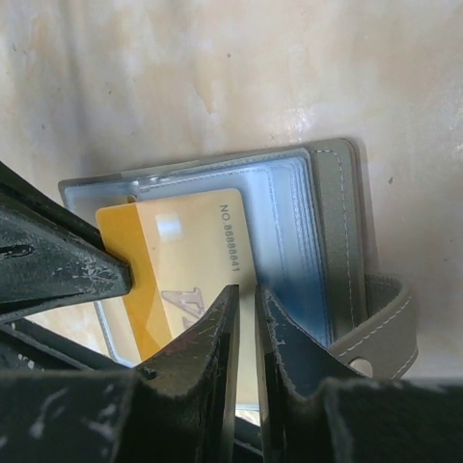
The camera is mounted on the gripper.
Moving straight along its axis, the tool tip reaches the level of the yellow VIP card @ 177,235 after 1.6 cm.
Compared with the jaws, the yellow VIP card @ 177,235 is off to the left.
